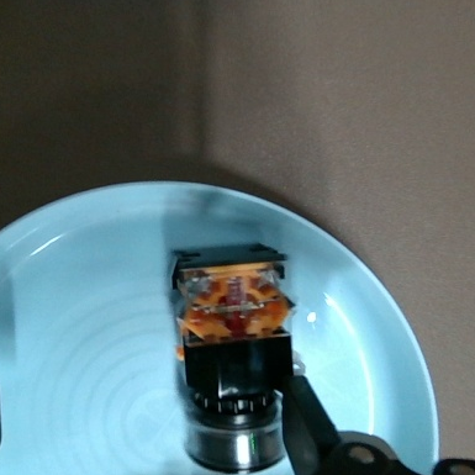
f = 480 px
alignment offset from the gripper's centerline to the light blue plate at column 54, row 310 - left by 1.2 in and up by 1.0 in
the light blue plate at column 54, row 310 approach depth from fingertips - 0.3 in
